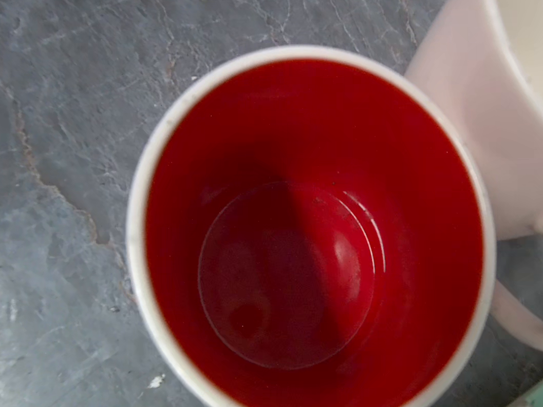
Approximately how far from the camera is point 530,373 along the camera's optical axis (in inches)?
5.69

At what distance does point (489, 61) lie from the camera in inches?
2.88

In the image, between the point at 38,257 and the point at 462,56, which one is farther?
the point at 38,257

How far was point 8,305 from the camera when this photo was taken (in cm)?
14.3

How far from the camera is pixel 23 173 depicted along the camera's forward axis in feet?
0.517

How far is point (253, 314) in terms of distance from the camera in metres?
0.129

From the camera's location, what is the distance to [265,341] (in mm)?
126

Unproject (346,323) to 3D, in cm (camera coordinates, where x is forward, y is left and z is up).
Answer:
(12.6, -2.9, -4.3)

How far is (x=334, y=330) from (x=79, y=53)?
15.6 cm

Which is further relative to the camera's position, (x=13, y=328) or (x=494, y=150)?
(x=13, y=328)

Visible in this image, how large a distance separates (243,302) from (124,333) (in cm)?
4.8

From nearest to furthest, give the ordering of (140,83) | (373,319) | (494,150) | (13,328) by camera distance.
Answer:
(494,150) < (373,319) < (13,328) < (140,83)

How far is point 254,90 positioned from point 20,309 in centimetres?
11.7

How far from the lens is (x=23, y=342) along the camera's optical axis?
0.457ft

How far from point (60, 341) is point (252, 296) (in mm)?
70

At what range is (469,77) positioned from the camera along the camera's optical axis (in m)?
0.080

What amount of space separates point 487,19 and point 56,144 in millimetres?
161

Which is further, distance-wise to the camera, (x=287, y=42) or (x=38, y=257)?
(x=287, y=42)

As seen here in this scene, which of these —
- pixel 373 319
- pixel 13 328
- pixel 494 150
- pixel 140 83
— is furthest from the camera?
pixel 140 83

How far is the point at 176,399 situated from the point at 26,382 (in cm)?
4.9

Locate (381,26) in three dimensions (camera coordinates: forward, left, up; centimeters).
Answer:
(20.0, -6.5, 9.6)

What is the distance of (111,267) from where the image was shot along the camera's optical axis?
149mm

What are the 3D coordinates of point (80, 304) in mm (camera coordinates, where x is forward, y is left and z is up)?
(144, 69, -36)
